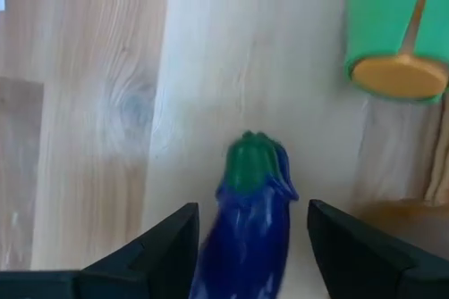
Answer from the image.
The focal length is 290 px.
Distance of the blue-purple toy eggplant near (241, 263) from the gripper fingertips?
Answer:
0.019m
